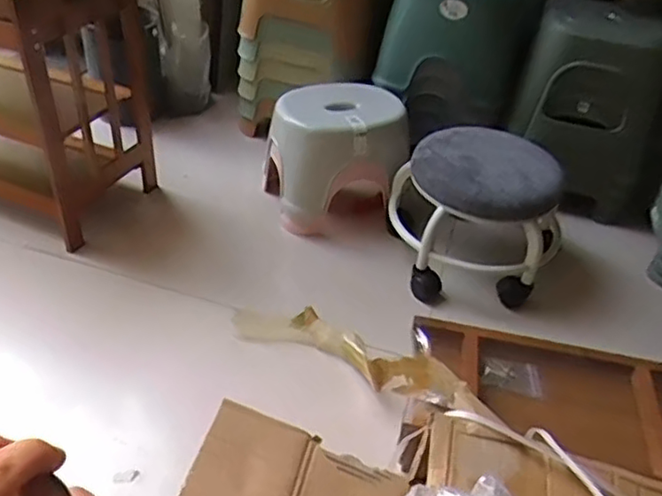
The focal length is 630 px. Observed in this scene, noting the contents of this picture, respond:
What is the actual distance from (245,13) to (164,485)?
107.7cm

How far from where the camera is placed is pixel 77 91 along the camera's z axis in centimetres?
114.0

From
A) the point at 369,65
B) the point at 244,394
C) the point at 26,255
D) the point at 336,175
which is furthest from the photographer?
the point at 369,65

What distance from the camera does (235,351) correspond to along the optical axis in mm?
1072

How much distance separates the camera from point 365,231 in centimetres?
142.5

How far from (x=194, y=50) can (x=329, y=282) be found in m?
0.799

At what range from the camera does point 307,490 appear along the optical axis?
0.846 metres

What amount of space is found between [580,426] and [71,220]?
3.142 feet

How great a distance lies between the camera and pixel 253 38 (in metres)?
1.507

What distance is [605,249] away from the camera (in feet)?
4.582

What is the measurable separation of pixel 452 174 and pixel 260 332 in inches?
17.43

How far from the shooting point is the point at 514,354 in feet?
3.392

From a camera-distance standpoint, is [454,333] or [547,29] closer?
[454,333]

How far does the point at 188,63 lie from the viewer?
66.47 inches

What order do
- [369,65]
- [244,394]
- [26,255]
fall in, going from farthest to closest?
[369,65] > [26,255] > [244,394]

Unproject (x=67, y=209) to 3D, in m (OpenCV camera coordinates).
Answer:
(-0.497, -0.073, 1.182)

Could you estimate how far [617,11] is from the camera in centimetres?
132.4

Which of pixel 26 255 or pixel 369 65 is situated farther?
pixel 369 65

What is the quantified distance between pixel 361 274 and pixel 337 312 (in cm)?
9.5

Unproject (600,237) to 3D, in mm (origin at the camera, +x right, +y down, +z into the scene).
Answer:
(589, -22, 1404)

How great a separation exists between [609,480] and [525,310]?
20.66 inches

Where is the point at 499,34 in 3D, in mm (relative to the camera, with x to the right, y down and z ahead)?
(340, -431, 1290)

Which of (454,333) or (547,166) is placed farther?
(547,166)
